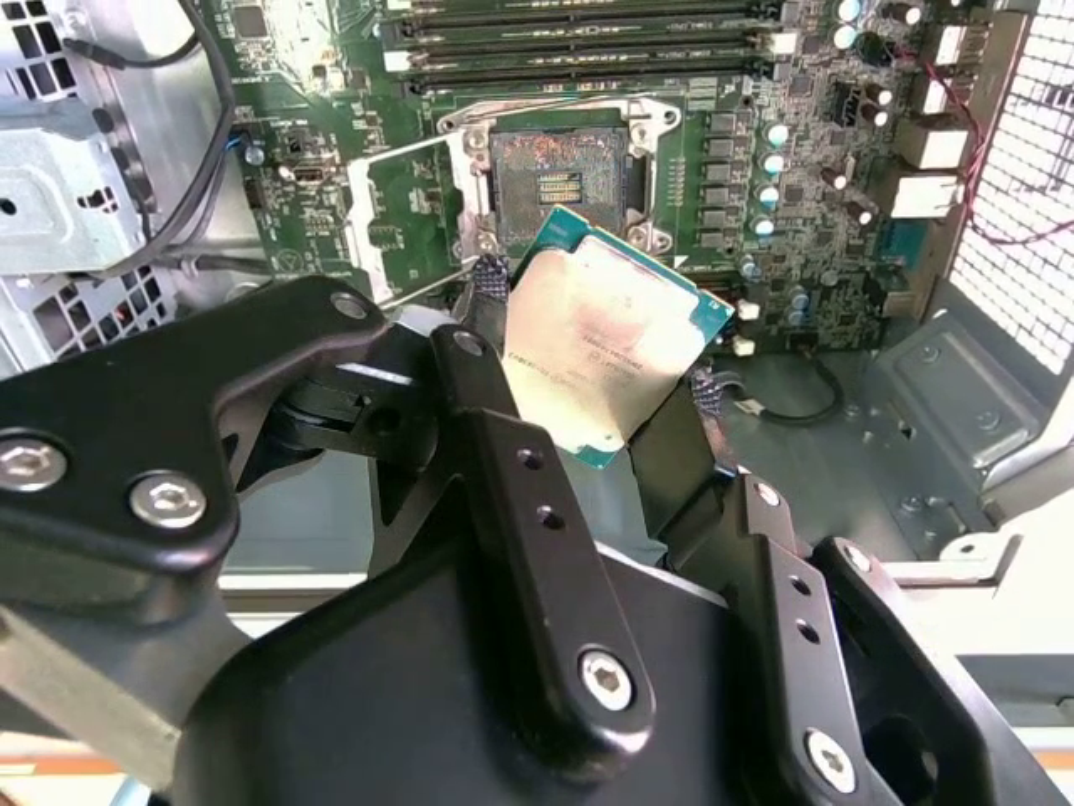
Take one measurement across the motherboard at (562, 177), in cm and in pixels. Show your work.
True span ≈ 30.2 cm
Edge pixels: (244, 177), (957, 177)
Span in pixels = 957 − 244 = 713 px
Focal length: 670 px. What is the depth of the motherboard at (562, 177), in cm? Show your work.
Depth = focal length × true span / span in pixels = 670 × 30.2 / 713 = 28.4 cm
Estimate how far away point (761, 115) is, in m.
0.278
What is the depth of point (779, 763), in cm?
6.4
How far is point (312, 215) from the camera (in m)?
0.308
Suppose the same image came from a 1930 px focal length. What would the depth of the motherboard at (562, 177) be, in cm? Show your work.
Depth = focal length × true span / span in pixels = 1930 × 30.2 / 713 = 81.7 cm
